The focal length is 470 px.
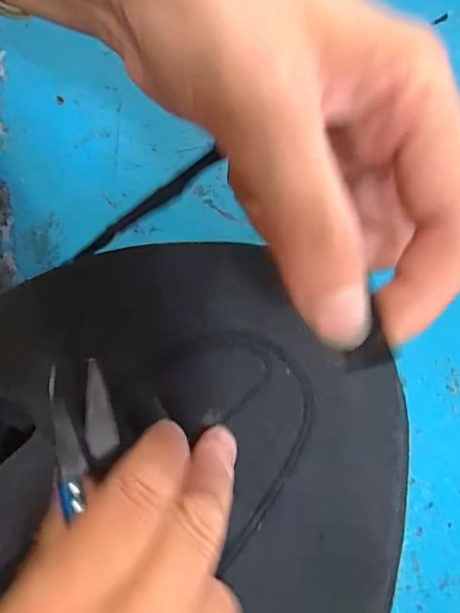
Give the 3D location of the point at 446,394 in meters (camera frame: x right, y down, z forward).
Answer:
(0.112, 0.043, 0.252)

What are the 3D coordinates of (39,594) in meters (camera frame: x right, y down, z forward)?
(-0.044, 0.066, 0.114)

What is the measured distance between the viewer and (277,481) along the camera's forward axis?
187 mm

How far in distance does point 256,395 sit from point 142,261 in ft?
0.232

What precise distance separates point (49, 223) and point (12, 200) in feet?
0.088

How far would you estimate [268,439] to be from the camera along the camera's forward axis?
19.0 cm

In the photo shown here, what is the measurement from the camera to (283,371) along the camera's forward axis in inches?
7.67

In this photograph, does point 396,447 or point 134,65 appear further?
point 396,447

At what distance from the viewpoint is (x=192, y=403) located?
191 millimetres

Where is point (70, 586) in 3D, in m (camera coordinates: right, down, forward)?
(-0.037, 0.064, 0.115)

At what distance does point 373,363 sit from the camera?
198mm

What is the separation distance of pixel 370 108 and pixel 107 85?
8.35 inches

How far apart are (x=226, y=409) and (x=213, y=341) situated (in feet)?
0.088

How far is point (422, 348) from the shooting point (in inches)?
10.00

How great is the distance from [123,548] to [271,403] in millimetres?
87

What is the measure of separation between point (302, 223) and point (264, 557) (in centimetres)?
13.6

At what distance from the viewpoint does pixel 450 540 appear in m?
0.243

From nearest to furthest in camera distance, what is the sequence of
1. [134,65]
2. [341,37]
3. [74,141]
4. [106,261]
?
[341,37]
[134,65]
[106,261]
[74,141]

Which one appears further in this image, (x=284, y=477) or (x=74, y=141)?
(x=74, y=141)

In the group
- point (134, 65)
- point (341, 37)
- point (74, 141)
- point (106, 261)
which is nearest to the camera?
point (341, 37)

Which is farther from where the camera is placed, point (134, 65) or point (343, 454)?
point (343, 454)

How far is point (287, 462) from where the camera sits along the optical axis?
188 millimetres

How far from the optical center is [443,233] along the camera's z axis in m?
0.108
